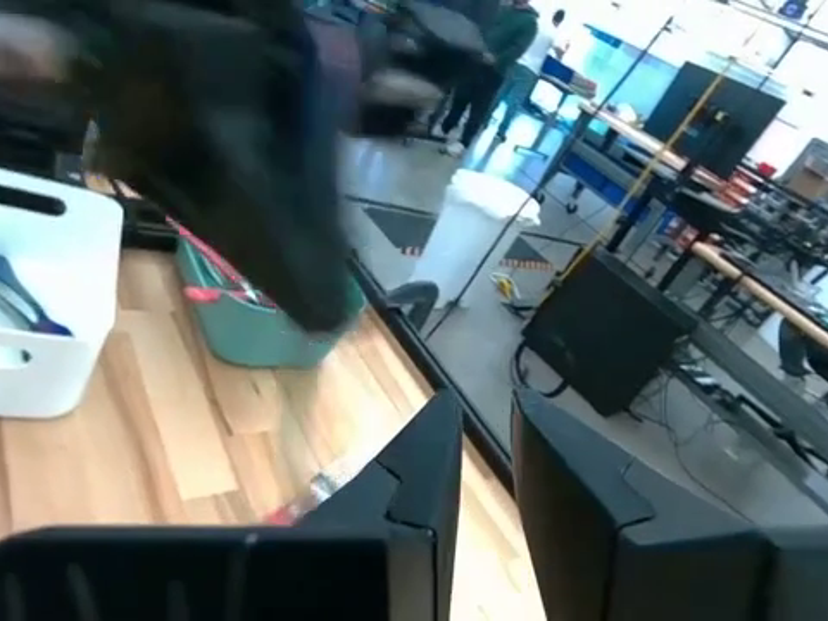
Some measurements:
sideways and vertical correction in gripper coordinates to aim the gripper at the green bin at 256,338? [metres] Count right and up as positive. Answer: (-0.171, -0.138)
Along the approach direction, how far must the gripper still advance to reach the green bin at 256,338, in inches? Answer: 14.0
